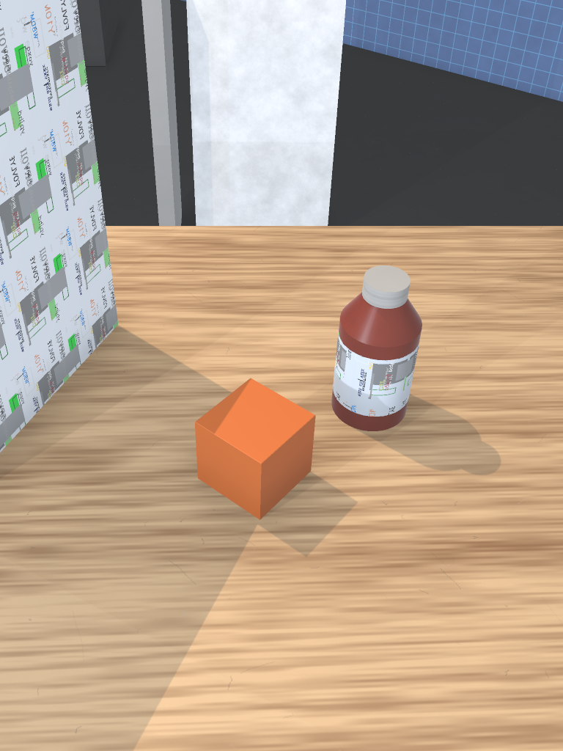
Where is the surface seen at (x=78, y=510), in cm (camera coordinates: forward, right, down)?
(52.4, -13.0, 8.7)

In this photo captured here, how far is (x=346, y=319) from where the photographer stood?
54.6cm

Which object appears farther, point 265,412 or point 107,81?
point 107,81

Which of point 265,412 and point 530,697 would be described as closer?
point 530,697

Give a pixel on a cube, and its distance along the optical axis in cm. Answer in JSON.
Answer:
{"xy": [254, 447], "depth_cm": 49.7}

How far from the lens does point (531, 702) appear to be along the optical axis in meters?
0.439

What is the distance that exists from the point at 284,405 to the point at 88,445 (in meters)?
0.144

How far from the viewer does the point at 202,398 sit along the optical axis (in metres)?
0.605

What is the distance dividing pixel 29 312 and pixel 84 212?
83 millimetres

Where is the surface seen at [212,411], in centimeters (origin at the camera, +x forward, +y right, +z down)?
(51.9, -4.3, 2.3)

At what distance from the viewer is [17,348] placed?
543 millimetres

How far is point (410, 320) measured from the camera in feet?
1.763

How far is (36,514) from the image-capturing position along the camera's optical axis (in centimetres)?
52.1

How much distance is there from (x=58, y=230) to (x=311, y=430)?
0.215 metres

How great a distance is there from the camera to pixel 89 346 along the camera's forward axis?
630 millimetres

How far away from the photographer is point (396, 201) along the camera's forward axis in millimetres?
2467

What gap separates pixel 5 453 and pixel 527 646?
0.355 m

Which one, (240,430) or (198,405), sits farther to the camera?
(198,405)
